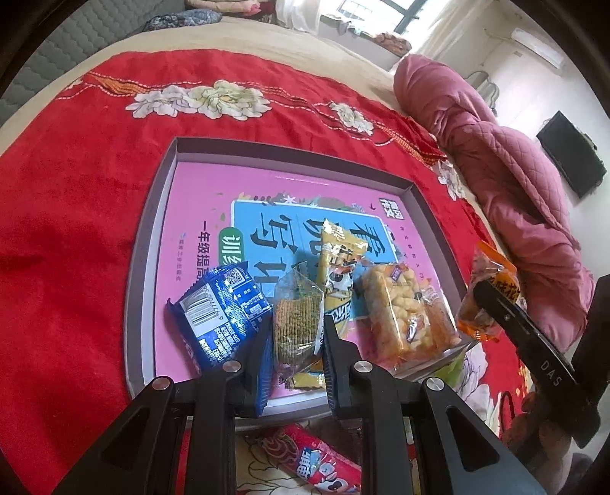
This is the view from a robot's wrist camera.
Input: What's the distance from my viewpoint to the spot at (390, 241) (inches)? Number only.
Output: 9.7
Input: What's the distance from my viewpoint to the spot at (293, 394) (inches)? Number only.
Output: 5.4
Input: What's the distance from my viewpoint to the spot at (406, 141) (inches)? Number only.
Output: 16.2
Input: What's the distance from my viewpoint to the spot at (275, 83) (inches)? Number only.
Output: 13.3
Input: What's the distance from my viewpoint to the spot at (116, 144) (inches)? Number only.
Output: 6.5
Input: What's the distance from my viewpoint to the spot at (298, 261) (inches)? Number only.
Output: 7.4
